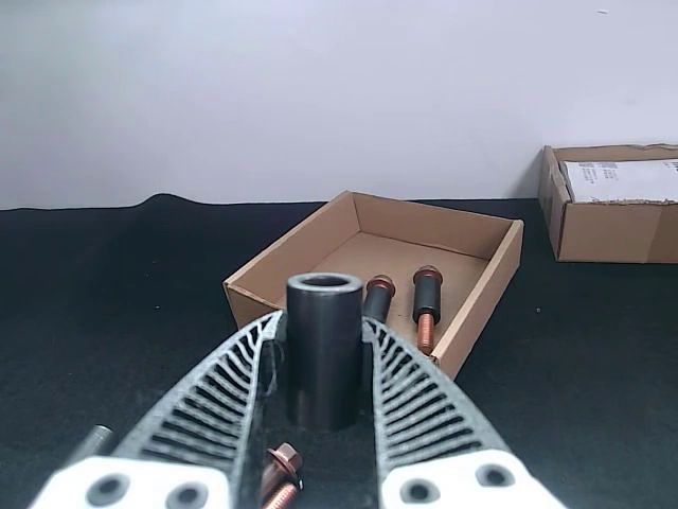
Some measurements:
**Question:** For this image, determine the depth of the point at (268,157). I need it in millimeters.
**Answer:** around 498 mm

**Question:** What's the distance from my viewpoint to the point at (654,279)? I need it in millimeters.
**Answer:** around 336 mm

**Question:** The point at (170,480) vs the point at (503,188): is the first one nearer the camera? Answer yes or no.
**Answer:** yes

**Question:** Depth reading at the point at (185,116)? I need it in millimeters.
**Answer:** around 491 mm

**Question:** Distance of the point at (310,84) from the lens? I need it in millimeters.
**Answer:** around 449 mm

